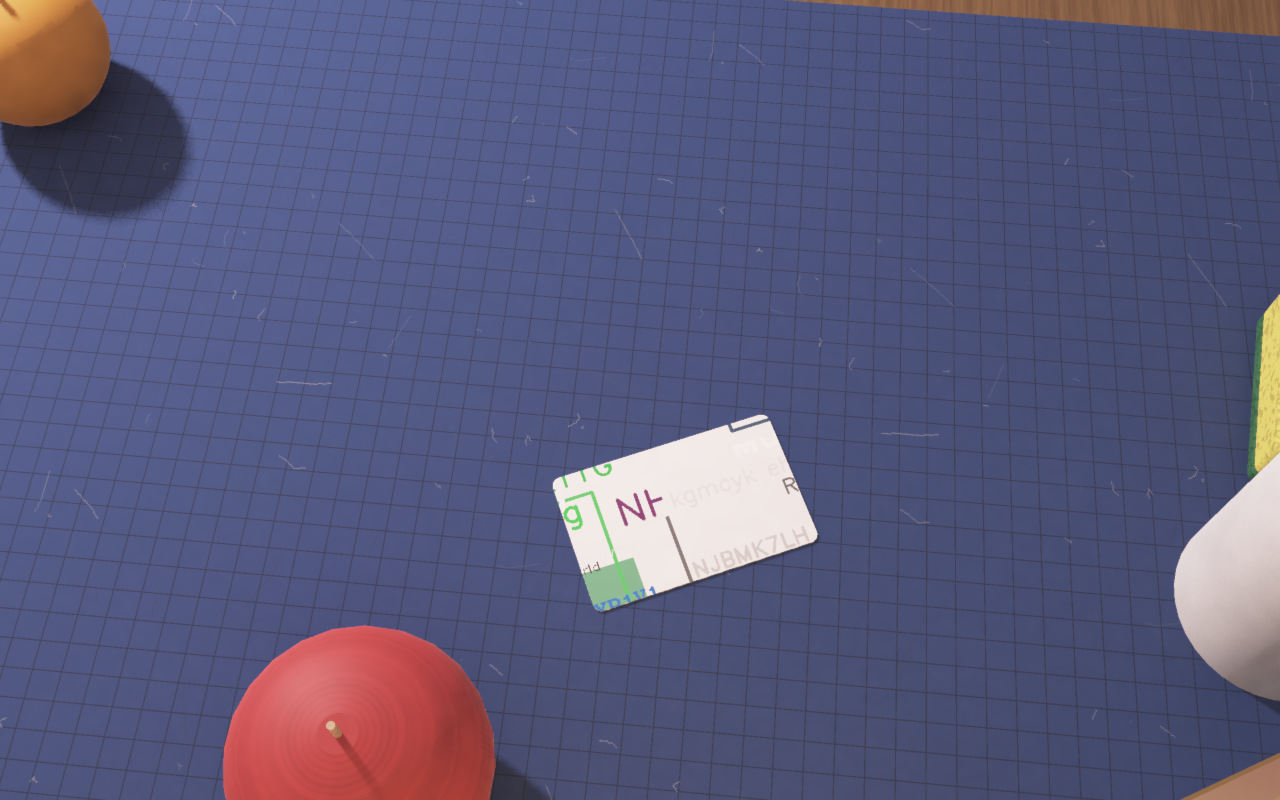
How far is it from the spot at (503, 794) over to the card @ (683, 512) (centimeters)? Roughly is fine. Answer: Around 12 centimetres.
How far does the camera sit from the spot at (787, 478) (centimeters)? Roughly is fine. Answer: Around 52 centimetres.
What's the distance to the card @ (683, 512) from the camera position (centimeters)? Roughly is fine. Answer: Around 51 centimetres.
Say the depth of the spot at (1233, 537). In centimeters, please. Roughly is fine. Answer: Around 45 centimetres.
Quick one: depth of the spot at (357, 721) (centimeters)? Roughly is fine. Answer: Around 40 centimetres.
The spot at (67, 60) — depth (centimeters)? Roughly is fine. Answer: Around 55 centimetres.
Please compute the straight-line distance between the spot at (934, 356) and the spot at (944, 719). In centimeters, please. Roughly is fine. Answer: Around 14 centimetres.
